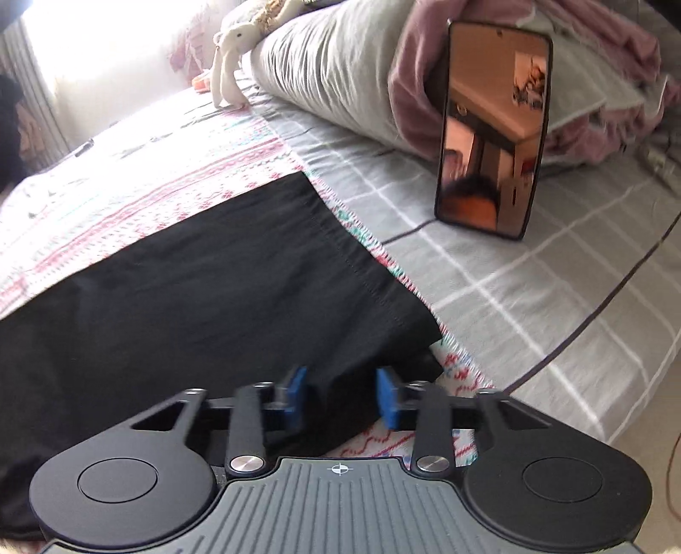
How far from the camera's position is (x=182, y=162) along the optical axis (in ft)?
1.35

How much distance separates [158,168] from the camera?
16.66 inches

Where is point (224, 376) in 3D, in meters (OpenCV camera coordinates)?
(-0.062, 0.042, 0.155)

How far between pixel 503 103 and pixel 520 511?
212mm

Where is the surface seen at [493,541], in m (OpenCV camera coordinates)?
(0.024, 0.039, 0.035)

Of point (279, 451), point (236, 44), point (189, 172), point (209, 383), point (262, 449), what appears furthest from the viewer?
point (236, 44)

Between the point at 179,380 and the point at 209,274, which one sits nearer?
the point at 179,380

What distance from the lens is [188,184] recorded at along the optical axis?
349mm

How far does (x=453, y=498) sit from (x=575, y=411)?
0.13 metres

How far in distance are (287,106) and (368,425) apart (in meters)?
0.55

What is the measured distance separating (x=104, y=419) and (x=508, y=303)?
252mm

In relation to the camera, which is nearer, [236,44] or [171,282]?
[171,282]

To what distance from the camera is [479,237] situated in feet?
0.70

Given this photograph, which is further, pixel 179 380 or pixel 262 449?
pixel 179 380

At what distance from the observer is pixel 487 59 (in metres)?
0.14

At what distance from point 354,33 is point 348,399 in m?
0.28

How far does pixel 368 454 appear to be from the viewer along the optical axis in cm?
12.8

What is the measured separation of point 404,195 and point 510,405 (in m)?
0.22

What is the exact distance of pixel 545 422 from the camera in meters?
0.06

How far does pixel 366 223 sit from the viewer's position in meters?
0.24

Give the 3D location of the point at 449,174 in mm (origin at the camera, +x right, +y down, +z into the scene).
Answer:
(76, -87, 206)

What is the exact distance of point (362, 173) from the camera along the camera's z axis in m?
0.29

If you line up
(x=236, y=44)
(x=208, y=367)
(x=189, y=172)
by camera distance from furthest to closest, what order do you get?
(x=236, y=44) > (x=189, y=172) > (x=208, y=367)
